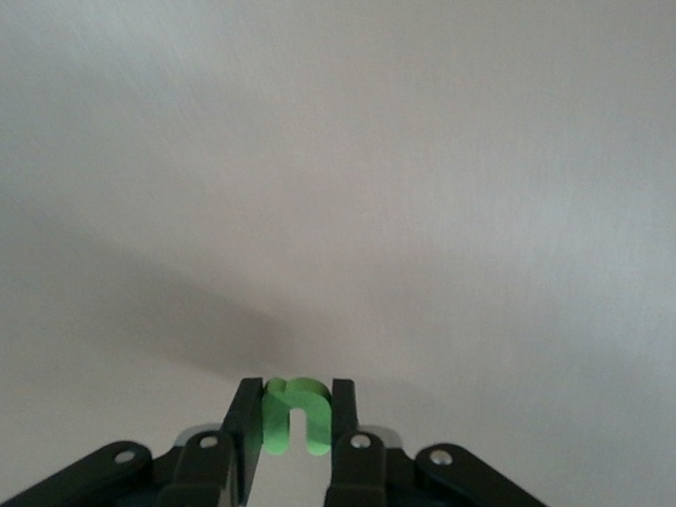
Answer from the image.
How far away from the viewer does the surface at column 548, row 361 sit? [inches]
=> 7.8
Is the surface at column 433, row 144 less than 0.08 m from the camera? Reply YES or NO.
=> NO
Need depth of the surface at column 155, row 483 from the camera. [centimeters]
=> 10.8
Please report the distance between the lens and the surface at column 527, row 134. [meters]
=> 0.181
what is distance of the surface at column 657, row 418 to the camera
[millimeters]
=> 203
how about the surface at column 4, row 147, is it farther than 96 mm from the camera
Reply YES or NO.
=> YES
